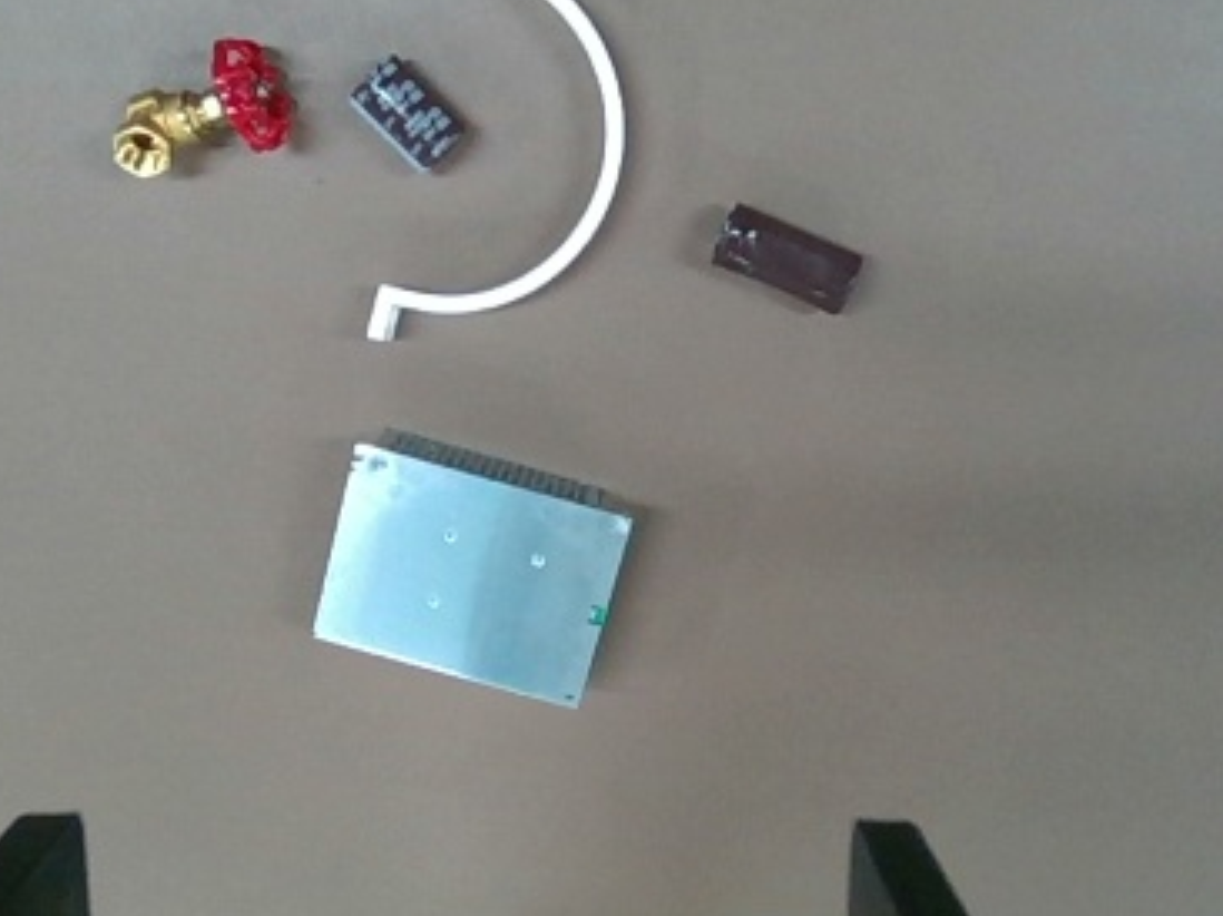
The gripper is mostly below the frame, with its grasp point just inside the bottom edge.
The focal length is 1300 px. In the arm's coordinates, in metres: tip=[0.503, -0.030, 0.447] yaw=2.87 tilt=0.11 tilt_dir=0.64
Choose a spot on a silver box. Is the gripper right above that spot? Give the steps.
Silver box: at (476, 563)
Where the gripper would land: (594, 363)
Error right in the image: about -0.054 m
Error up in the image: about -0.088 m
Image right, in the arm's axes = (cos(yaw), sin(yaw)) = (cos(2.87), sin(2.87)) = (-0.963, 0.268)
Image up, in the arm's axes = (-sin(yaw), cos(yaw)) = (-0.268, -0.963)
Move = error right * image right + error up * image up = -0.054 * (-0.963, 0.268) + (-0.088) * (-0.268, -0.963) = (0.076, 0.070) m
New position = tip + move = (0.503, -0.030) + (0.076, 0.070) = (0.579, 0.040) m
Distance to move = sqrt(0.076^2 + 0.070^2) = 0.103 m
Lined up (within 0.02 m)? 0.103 >= 0.02, so no
